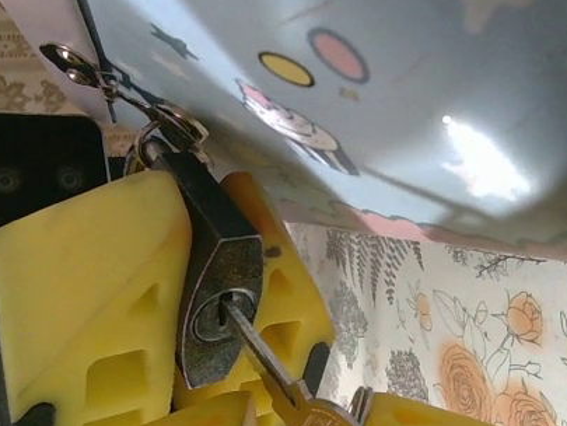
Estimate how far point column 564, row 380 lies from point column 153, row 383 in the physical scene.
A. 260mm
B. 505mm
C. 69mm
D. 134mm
D
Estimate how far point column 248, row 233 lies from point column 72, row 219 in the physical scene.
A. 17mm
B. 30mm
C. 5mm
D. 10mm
B
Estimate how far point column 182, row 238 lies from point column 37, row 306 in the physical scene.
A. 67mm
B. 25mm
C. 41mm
B
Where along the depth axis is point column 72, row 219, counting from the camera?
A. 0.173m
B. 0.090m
B
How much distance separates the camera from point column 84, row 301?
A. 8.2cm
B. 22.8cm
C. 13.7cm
A
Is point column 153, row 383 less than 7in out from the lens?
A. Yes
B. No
A
